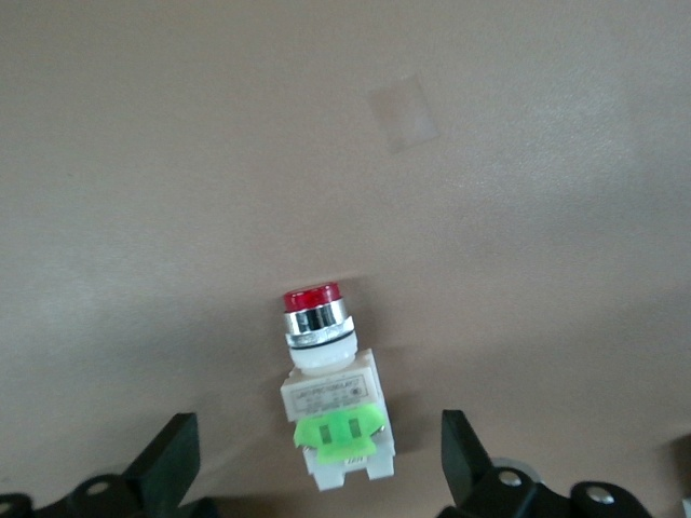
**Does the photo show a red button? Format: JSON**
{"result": true}

